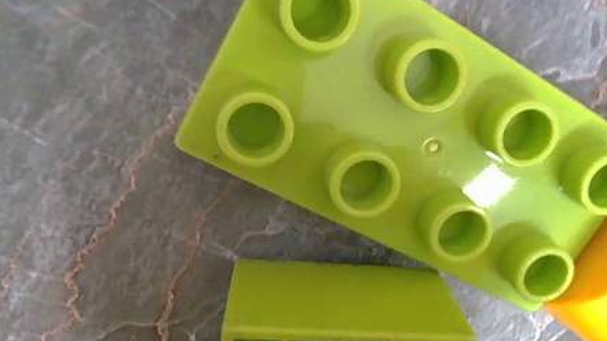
Q1. Estimate how far from the lens the lime green Lego brick at pixel [347, 99] is. Reply in plain English.
A1. Estimated at 7.1 centimetres.

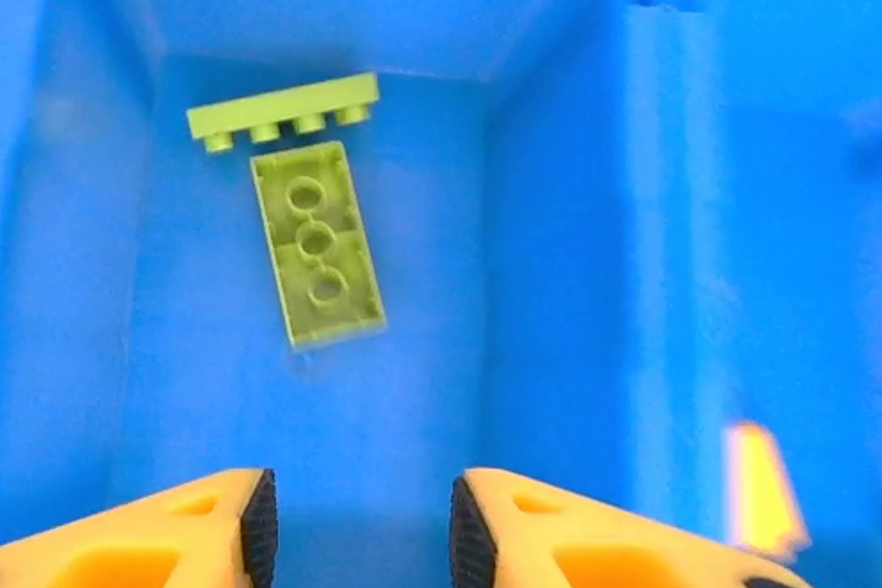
Q2. Estimate how far from the lens the lime green brick at pixel [314, 223] is. Reply in plain English.
A2. Estimated at 23.1 centimetres.

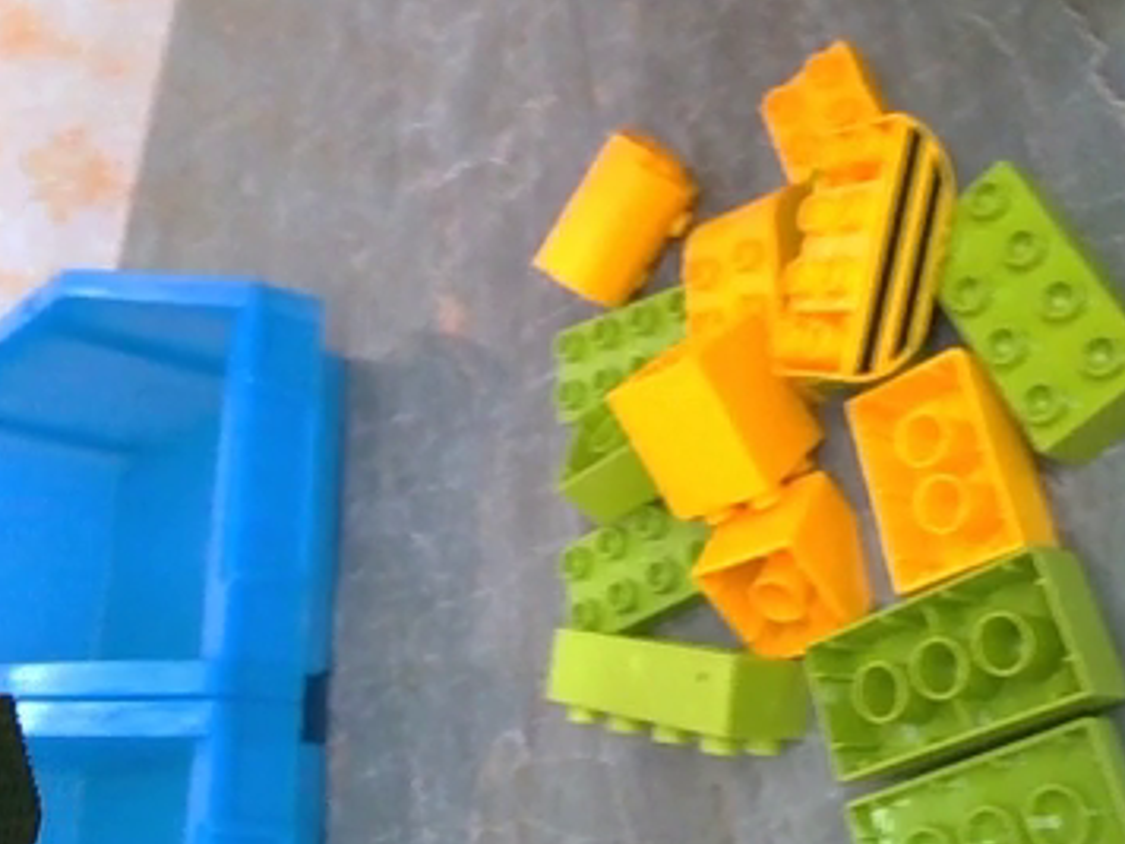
Q3. Estimate how far from the lens the lime green brick at pixel [1082, 368] is. Reply in plain English.
A3. Estimated at 25.9 centimetres.

